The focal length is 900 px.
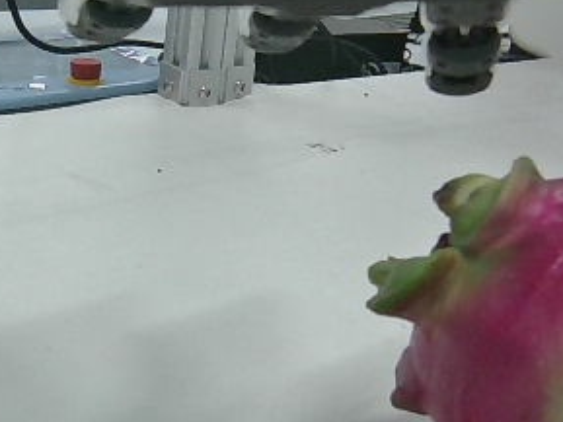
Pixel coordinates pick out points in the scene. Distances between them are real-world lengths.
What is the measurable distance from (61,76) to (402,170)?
39.5cm

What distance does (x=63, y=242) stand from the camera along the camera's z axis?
394 millimetres

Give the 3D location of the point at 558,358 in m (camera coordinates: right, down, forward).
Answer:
(0.053, 0.029, 0.181)

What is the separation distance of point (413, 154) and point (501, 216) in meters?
0.384

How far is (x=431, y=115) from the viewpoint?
68.0 cm

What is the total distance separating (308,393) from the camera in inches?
12.27

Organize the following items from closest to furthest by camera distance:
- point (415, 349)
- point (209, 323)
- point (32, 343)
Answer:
point (415, 349), point (32, 343), point (209, 323)

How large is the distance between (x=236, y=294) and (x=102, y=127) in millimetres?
218

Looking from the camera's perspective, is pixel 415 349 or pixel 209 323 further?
pixel 209 323

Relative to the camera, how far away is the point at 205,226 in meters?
0.433

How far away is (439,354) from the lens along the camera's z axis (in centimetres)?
20.7

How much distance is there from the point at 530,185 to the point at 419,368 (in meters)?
0.051

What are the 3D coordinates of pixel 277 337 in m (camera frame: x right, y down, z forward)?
(-0.002, 0.048, 0.344)

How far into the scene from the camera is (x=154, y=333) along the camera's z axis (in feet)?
1.093

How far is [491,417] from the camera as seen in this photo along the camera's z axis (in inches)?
7.53

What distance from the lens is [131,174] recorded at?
0.482 metres

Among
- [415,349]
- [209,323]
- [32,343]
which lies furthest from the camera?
[209,323]

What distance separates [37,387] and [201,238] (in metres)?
0.144

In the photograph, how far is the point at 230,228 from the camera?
0.434m

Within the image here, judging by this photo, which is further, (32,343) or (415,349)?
(32,343)

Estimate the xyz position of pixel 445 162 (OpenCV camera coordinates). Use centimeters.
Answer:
(10.3, -3.1, 58.3)

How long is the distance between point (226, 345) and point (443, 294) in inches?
5.48
